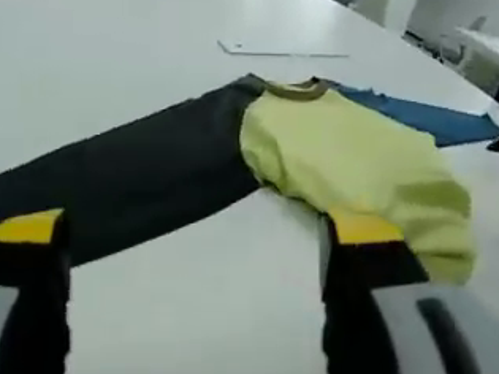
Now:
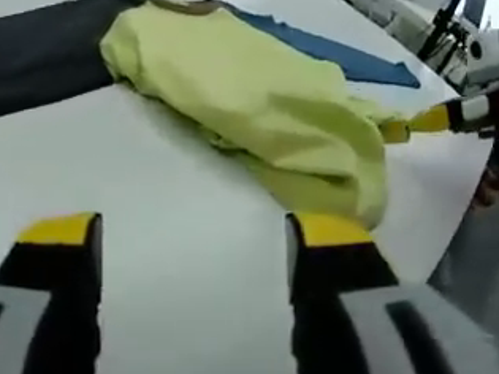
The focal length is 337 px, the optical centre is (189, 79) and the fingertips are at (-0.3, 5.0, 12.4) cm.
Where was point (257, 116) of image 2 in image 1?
[389, 211]
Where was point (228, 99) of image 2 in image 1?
[363, 196]
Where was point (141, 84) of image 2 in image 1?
[286, 188]
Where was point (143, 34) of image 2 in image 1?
[276, 133]
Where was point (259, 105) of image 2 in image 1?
[388, 199]
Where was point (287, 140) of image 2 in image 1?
[416, 228]
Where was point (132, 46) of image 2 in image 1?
[272, 149]
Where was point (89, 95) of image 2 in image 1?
[239, 204]
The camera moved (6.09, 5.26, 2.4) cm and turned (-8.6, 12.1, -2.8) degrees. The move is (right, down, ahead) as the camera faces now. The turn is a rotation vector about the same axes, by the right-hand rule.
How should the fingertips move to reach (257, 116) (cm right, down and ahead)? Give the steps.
In image 1: (389, 211)
Lens distortion: too large to triangulate
Depth by eye ≈ 25.5 cm
Right of the camera ≈ 5.3 cm
Down from the camera ≈ 2.8 cm
Offset = (right, down, depth) − fingertips = (5.3, 2.8, 25.5) − (-0.3, 5.0, 12.4) = (5.6, -2.2, 13.1) cm
If I closed now, would that point be between the fingertips? no
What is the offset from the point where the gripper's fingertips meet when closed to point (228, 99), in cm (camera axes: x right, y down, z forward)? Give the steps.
In image 1: (363, 196)
Lens distortion: too large to triangulate
Depth by eye ≈ 26.4 cm
Right of the camera = (x − centre x) × depth ÷ focal length = (228 − 189) × 26.4 ÷ 337 = 3.1 cm
Down from the camera = (y − centre y) × depth ÷ focal length = (99 − 79) × 26.4 ÷ 337 = 1.6 cm
Offset = (right, down, depth) − fingertips = (3.1, 1.6, 26.4) − (-0.3, 5.0, 12.4) = (3.4, -3.4, 14.0) cm
If I closed now, would that point be between the fingertips? no
